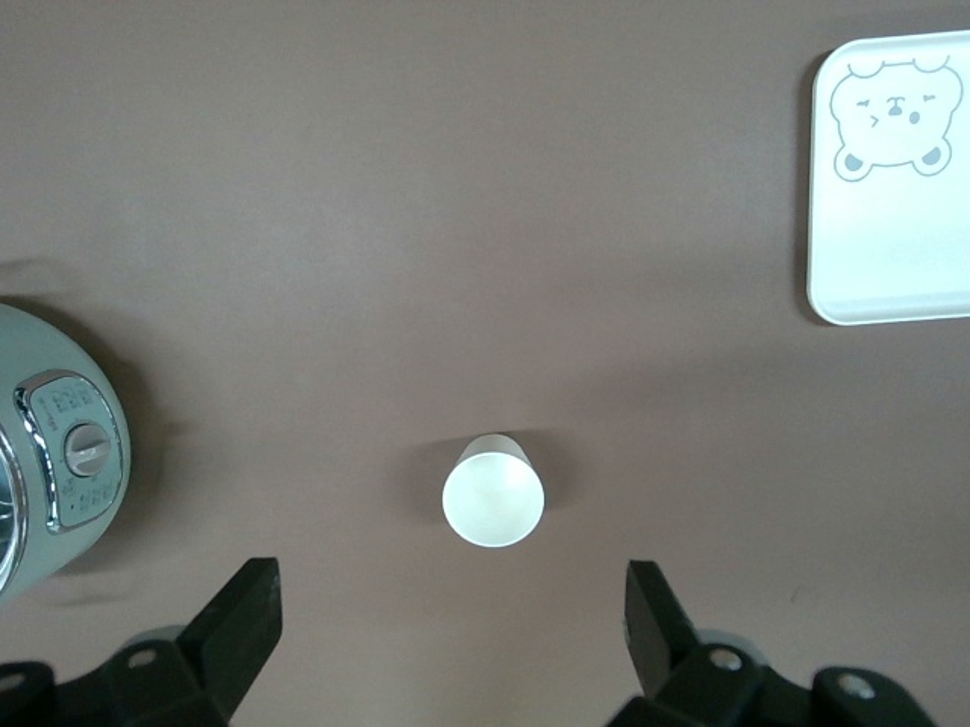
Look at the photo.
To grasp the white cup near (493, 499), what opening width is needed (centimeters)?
7.7cm.

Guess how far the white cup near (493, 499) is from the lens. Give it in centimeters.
44.1cm.

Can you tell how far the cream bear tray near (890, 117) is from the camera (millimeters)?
465mm.

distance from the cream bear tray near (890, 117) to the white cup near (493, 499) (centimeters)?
43.6cm.

